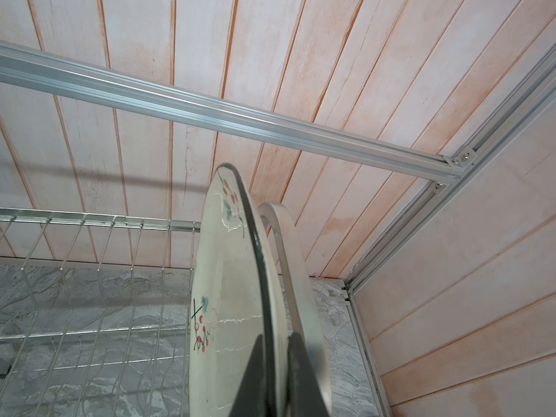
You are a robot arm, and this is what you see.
<question>Is point (53, 203) or is point (50, 118) the farther one from the camera?
1. point (53, 203)
2. point (50, 118)</question>
<answer>1</answer>
<question>Camera distance of the aluminium rail seen at (208, 112)?
1. 31.7 cm
2. 46.0 cm</question>
<answer>1</answer>
<question>Tell me how far it is between the aluminium rail seen at (208, 112) and point (503, 245).
1. 104.3 cm
2. 48.3 cm</question>
<answer>2</answer>
<question>Checking: how far is point (81, 192) from point (43, 130)?
1. 6.1 cm
2. 19.1 cm
3. 10.8 cm</question>
<answer>3</answer>
